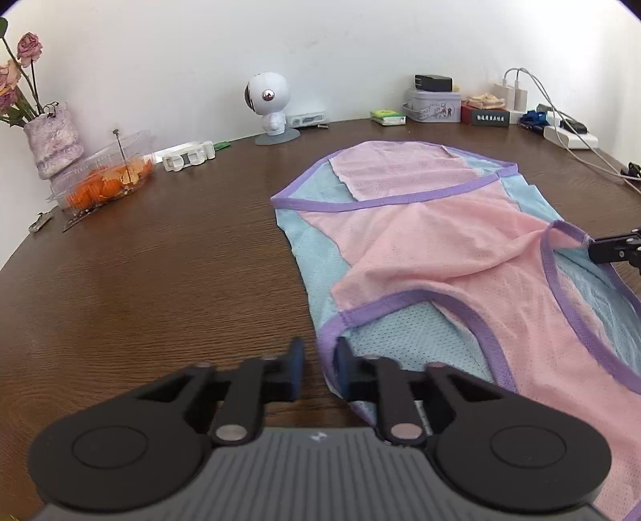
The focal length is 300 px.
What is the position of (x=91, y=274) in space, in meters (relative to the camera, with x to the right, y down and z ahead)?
(-0.267, 0.002, 0.275)

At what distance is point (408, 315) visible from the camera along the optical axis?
0.181m

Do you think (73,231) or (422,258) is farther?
(73,231)

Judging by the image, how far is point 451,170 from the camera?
319 mm

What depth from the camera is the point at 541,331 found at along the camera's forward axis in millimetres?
152

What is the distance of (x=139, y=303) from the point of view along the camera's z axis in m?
0.227

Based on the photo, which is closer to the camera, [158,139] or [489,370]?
[489,370]

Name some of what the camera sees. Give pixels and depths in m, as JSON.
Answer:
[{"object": "white robot figurine", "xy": [268, 104], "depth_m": 0.445}, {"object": "brown wooden table", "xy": [160, 261], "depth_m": 0.272}]

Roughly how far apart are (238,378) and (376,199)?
242 millimetres

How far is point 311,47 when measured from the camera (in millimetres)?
466

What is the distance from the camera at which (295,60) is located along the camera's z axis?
0.480 meters

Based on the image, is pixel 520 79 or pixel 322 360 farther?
pixel 520 79

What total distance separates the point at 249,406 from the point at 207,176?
1.413 ft

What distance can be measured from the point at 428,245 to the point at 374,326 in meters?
0.086

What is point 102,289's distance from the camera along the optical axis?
0.823 feet

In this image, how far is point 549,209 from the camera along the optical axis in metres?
0.245

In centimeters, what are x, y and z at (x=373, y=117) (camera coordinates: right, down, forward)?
(10.3, -30.9, 53.3)

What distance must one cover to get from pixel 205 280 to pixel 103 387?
12.4 centimetres
